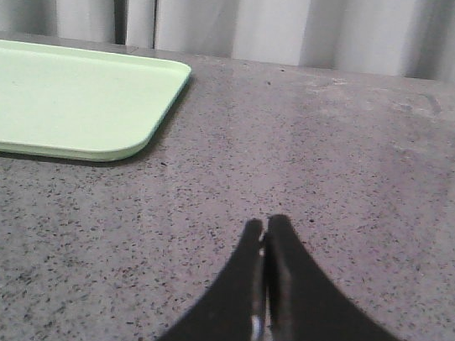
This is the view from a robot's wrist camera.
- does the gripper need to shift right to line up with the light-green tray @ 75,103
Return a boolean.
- False
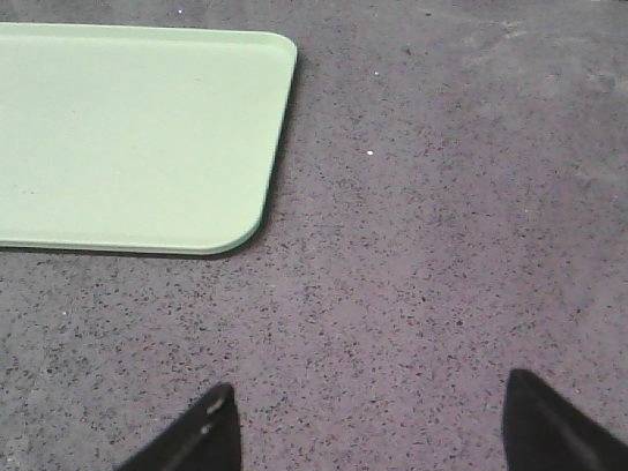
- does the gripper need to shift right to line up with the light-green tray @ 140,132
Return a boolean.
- False
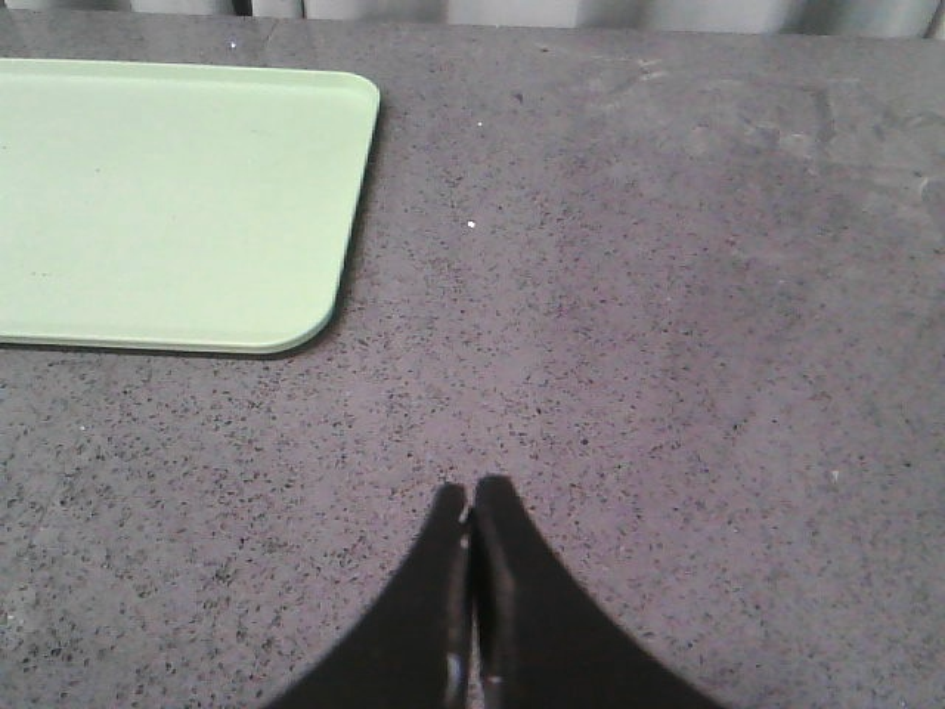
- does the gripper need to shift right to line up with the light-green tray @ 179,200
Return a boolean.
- False
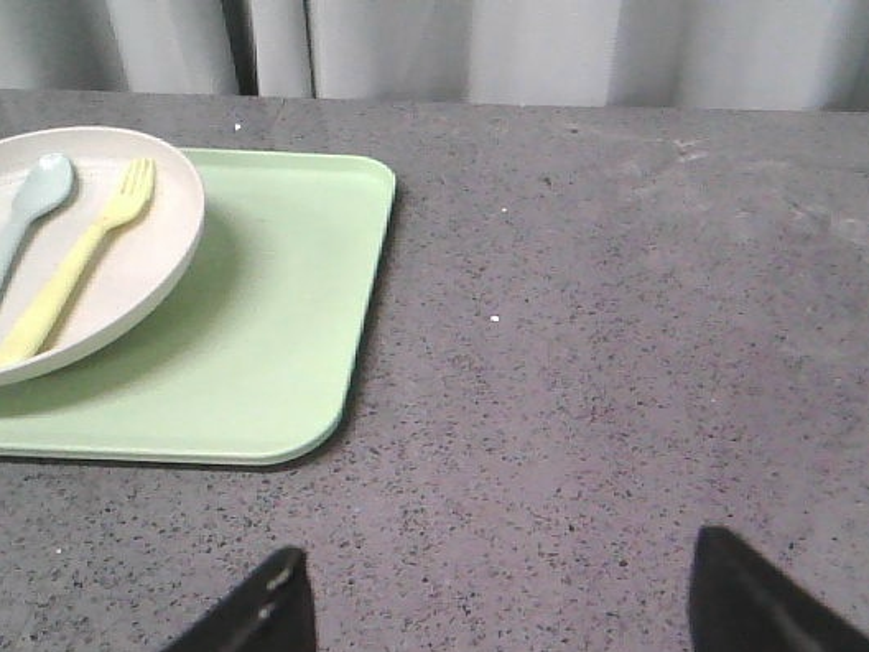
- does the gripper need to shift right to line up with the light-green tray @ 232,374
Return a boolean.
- False
